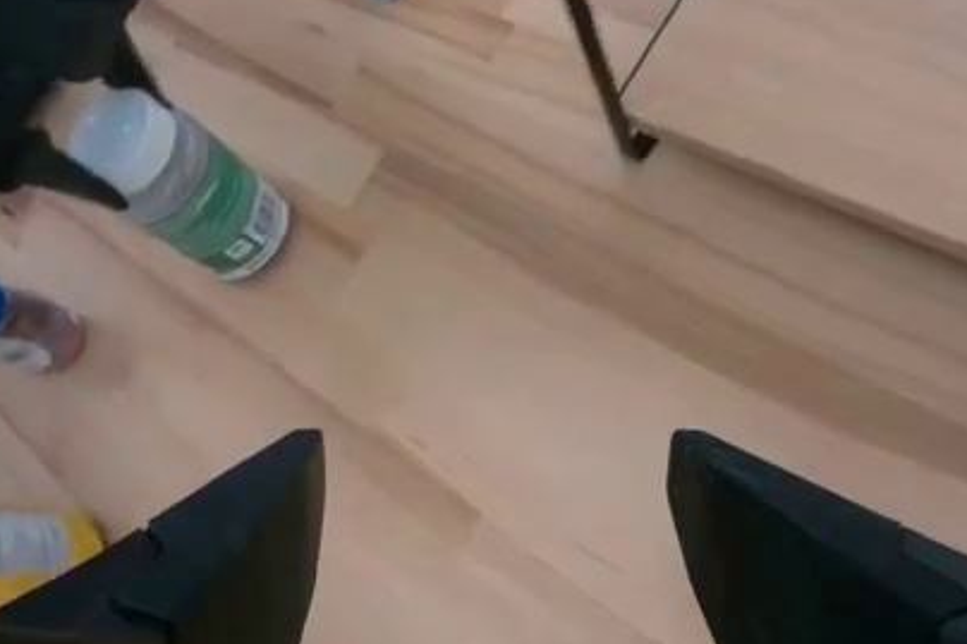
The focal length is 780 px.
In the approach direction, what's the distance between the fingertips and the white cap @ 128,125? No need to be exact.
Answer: 28 cm
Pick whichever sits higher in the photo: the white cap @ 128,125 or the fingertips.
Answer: the white cap @ 128,125
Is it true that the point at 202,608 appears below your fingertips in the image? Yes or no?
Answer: yes
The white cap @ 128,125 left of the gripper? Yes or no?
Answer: yes
